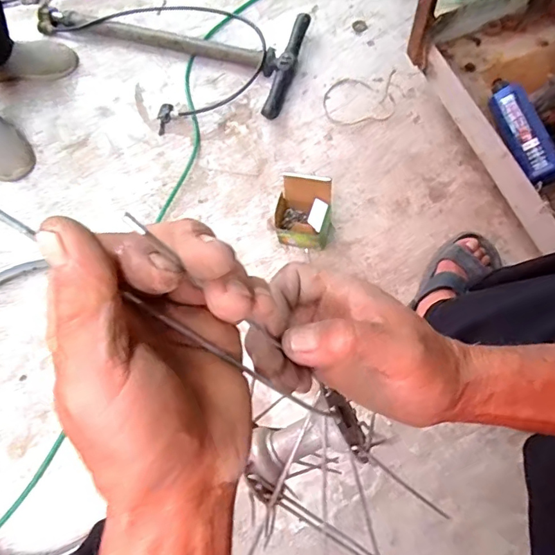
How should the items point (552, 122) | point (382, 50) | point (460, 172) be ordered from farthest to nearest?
point (382, 50) → point (460, 172) → point (552, 122)

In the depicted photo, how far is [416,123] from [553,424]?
785mm

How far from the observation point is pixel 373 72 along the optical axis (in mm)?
978

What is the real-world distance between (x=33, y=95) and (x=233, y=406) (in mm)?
1103

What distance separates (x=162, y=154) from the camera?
979mm

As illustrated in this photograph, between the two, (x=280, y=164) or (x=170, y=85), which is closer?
(x=280, y=164)

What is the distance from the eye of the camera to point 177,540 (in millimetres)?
192

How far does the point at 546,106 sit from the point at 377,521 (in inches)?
28.27

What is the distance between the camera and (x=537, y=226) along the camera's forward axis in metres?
0.733

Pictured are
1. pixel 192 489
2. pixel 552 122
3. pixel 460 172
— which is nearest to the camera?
pixel 192 489

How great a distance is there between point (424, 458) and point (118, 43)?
1080 millimetres

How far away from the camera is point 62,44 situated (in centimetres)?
109.5

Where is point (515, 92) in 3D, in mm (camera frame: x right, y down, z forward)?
(392, -305, 780)

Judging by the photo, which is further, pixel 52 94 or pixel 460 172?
pixel 52 94

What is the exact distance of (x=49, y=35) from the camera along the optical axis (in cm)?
112.9

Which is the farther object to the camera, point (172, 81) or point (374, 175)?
point (172, 81)

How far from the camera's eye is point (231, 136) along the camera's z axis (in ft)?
3.183

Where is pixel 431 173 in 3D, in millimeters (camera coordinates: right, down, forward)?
(289, -194, 889)

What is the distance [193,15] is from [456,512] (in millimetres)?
1134

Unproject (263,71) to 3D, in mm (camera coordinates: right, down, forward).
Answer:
(-30, -435, 1001)

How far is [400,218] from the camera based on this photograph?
864mm

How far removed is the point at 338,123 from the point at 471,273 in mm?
408

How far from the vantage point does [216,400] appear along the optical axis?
211mm
